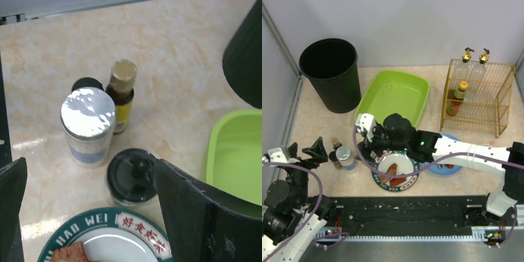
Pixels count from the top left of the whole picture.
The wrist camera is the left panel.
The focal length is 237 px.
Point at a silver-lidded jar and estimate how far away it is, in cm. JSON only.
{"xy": [88, 122], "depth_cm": 23.7}
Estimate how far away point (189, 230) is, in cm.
9.6
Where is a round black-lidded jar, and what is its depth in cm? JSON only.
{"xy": [132, 175], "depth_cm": 25.4}
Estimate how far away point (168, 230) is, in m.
0.12
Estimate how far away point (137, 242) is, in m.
0.33
